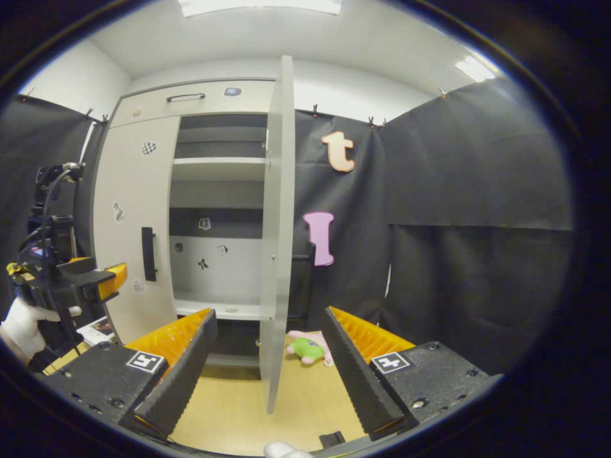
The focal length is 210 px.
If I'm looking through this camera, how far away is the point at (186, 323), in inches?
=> about 4.0 inches
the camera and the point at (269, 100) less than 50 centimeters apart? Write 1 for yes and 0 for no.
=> 1
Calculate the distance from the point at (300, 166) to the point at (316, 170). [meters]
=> about 0.061 meters
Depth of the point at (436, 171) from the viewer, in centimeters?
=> about 55.3 centimeters
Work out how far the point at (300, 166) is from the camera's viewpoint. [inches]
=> about 25.8 inches
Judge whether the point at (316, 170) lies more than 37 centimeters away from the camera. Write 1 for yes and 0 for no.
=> 1
